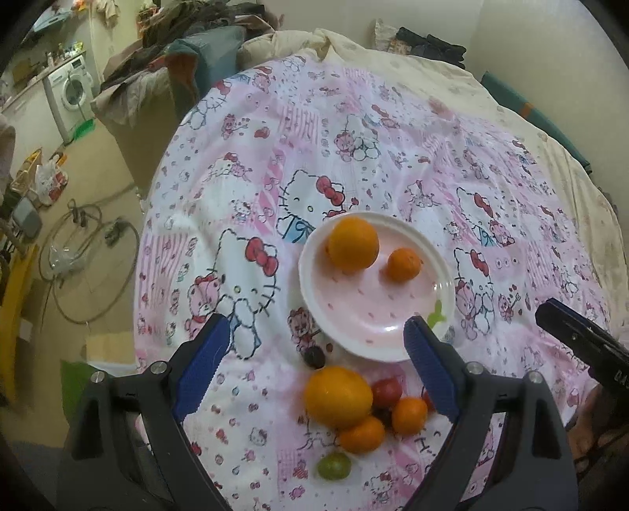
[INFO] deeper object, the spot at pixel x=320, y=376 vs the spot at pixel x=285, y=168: spot at pixel x=285, y=168
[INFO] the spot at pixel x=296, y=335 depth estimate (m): 0.236
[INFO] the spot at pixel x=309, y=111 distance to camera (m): 0.446
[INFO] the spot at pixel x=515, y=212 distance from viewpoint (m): 0.369
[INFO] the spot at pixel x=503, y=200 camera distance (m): 0.407
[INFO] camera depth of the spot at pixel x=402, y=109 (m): 0.556
